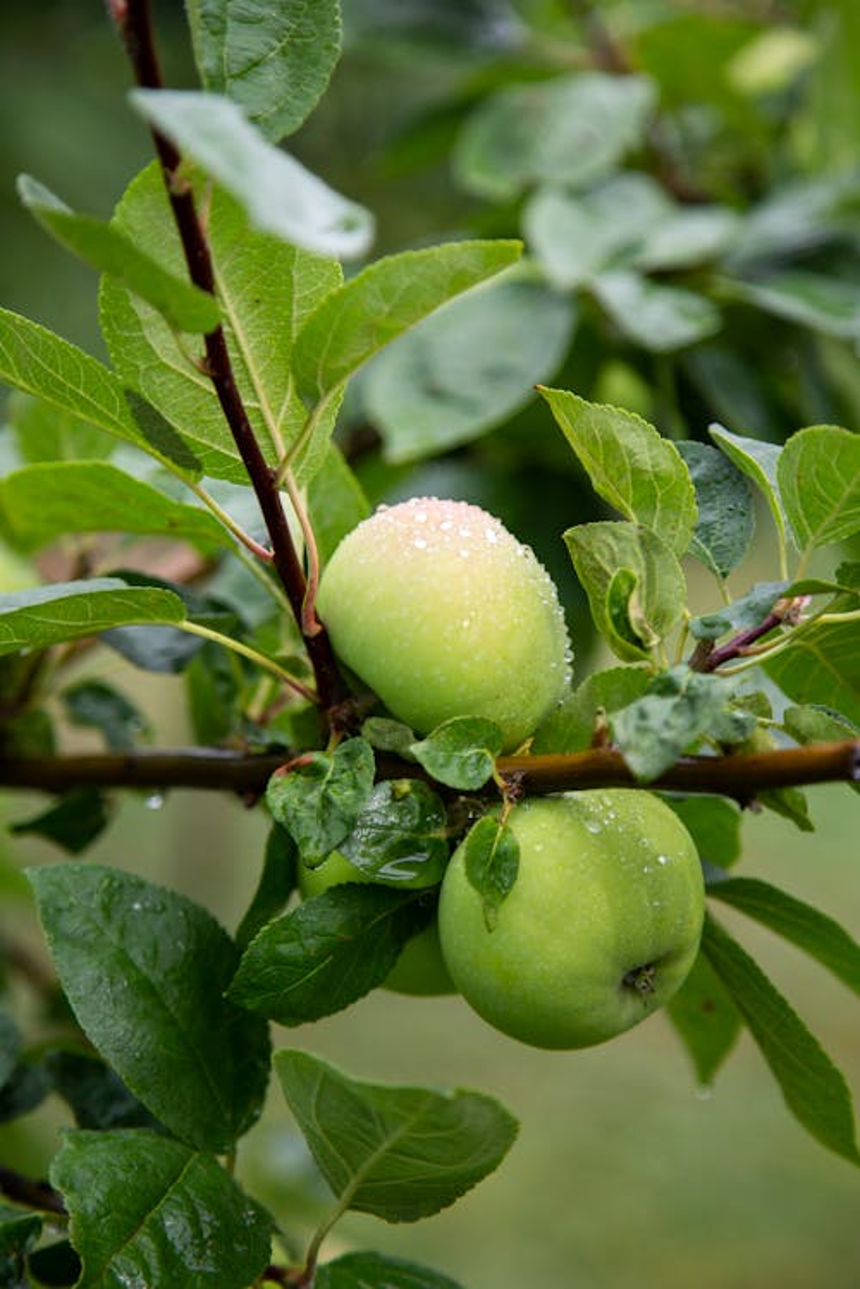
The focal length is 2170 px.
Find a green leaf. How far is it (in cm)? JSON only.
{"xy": [248, 330], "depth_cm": 52.3}
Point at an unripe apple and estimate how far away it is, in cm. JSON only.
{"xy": [580, 920], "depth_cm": 51.2}
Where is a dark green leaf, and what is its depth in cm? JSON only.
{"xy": [157, 999], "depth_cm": 57.6}
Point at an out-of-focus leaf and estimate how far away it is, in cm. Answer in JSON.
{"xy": [394, 1138], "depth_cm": 52.4}
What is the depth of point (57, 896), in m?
0.569
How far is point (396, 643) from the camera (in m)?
0.531
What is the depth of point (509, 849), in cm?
50.8
